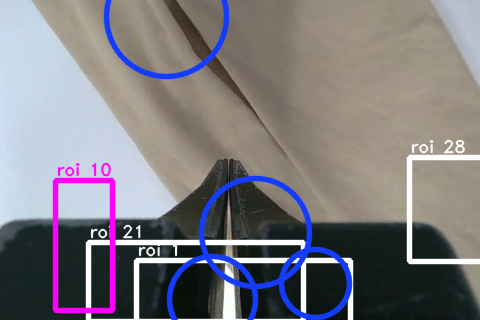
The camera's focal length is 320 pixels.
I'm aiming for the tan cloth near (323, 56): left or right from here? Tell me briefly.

Looks like right.

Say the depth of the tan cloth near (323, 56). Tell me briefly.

Around 0.203 metres.

